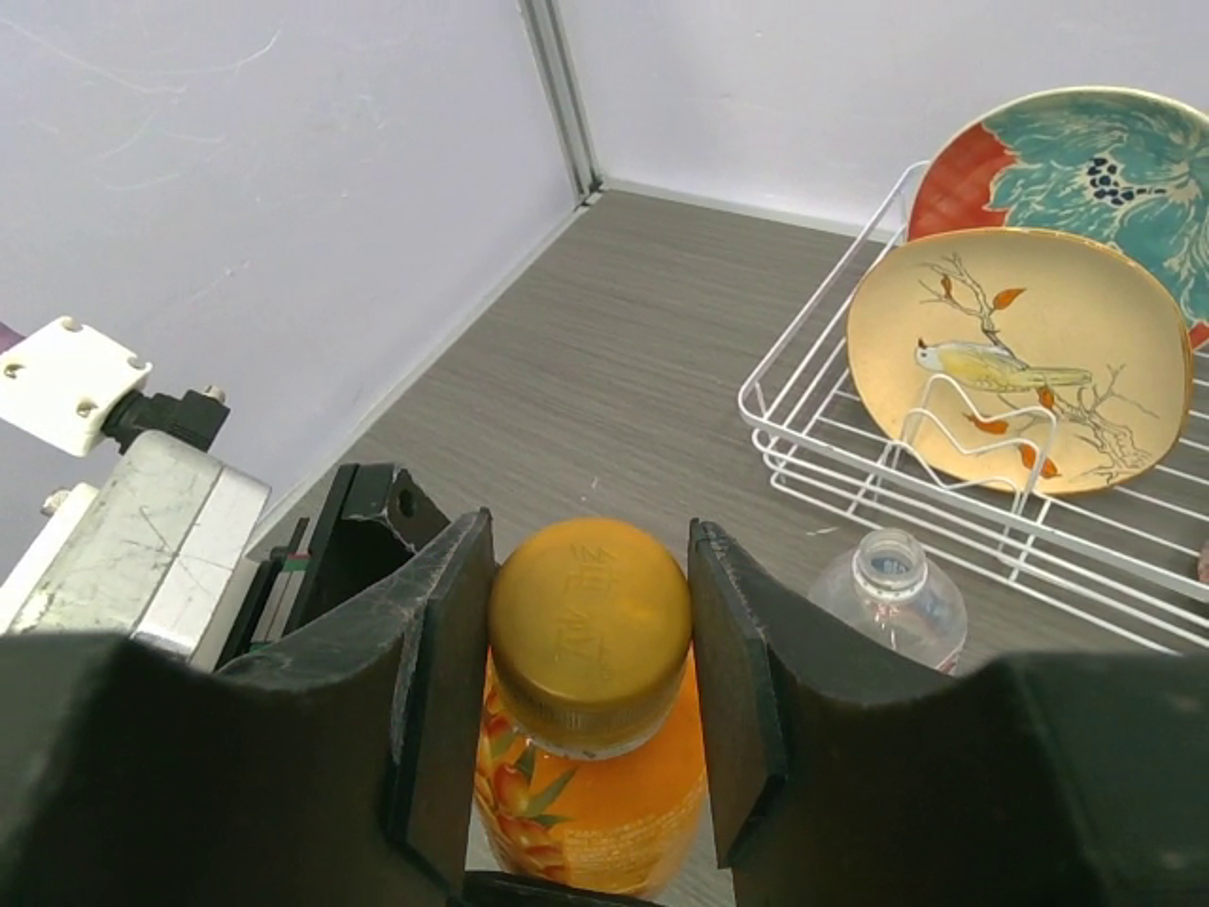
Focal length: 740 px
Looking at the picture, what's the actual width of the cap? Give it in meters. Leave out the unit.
0.035
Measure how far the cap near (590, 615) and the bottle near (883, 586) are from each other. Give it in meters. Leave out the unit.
0.225
